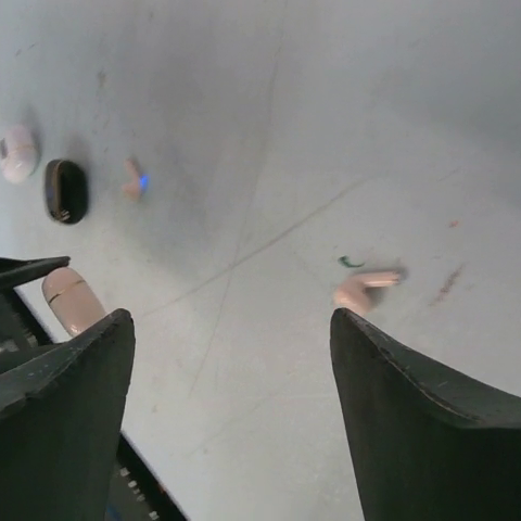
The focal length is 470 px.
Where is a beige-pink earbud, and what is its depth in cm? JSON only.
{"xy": [71, 297], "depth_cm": 24.1}
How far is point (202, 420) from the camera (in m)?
0.323
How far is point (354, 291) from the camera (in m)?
0.213
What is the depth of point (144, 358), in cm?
36.2
